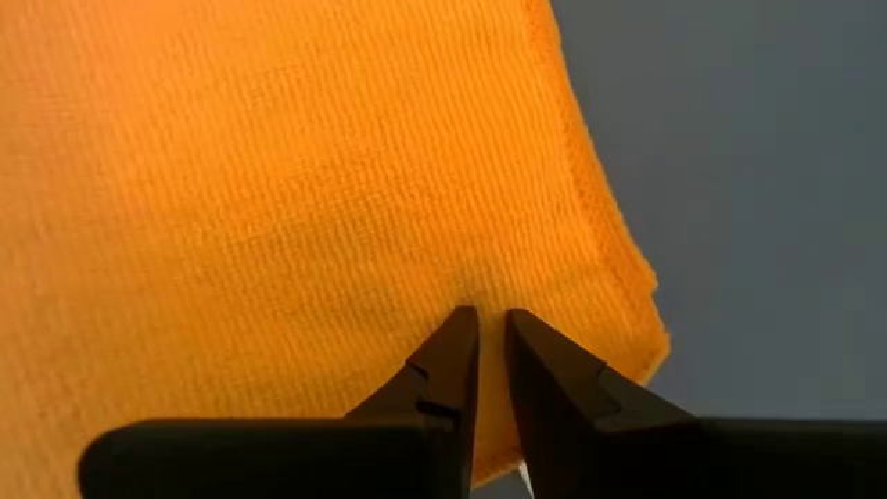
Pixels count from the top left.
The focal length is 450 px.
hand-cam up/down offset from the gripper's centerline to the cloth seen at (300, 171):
up 3.6 cm
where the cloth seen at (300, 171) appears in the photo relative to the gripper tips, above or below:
above
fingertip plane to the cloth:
1.0 cm
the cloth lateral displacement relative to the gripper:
left 4.5 cm
